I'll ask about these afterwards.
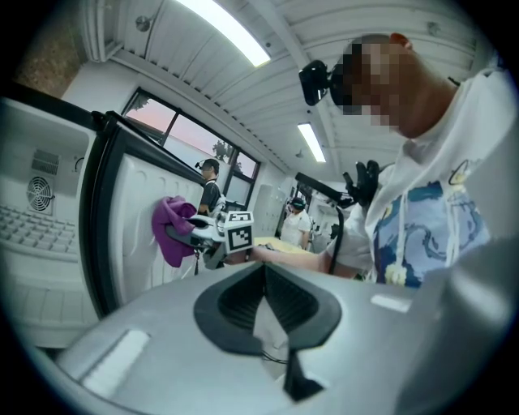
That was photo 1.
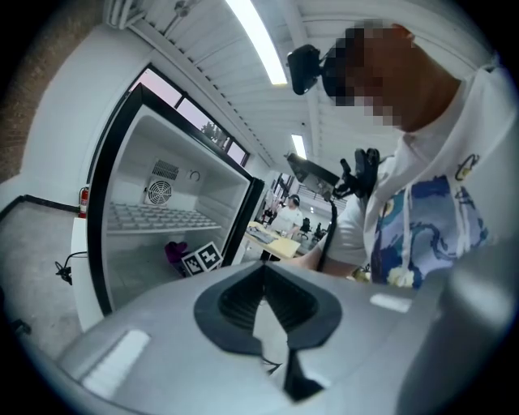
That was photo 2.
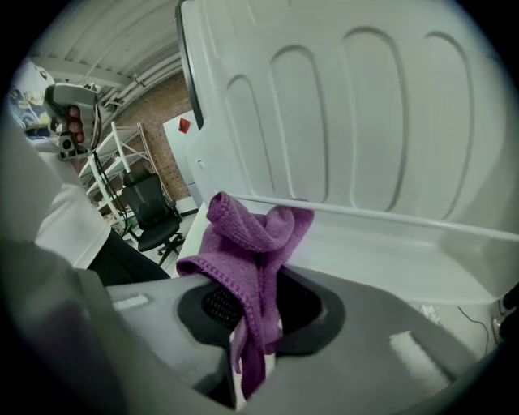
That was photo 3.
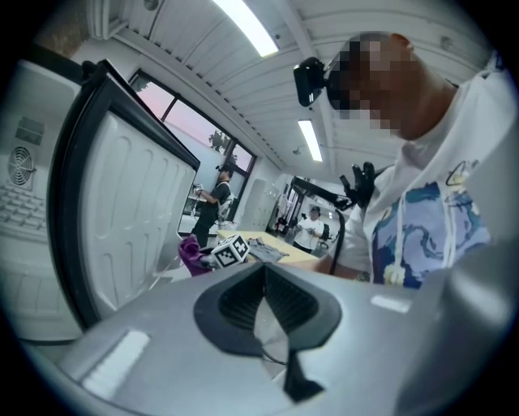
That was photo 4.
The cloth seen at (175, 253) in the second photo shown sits 1.1 ft from the camera.
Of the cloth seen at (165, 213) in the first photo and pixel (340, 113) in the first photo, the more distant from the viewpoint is pixel (340, 113) in the first photo.
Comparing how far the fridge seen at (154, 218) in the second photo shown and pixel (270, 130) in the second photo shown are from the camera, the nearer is the fridge seen at (154, 218) in the second photo shown.
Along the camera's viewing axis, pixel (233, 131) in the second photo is 8.7 ft out.
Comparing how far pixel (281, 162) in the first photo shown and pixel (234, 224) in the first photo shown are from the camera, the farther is pixel (281, 162) in the first photo shown.
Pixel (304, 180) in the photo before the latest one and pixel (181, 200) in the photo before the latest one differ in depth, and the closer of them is pixel (304, 180) in the photo before the latest one.
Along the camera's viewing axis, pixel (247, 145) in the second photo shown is 10.4 ft out.
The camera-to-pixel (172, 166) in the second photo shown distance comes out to 1.0 ft.
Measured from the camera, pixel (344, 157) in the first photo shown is 7.2 ft away.
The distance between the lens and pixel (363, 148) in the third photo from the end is 5.3 ft.
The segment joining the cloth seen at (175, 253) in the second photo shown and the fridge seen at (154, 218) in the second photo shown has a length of 0.5 ft.
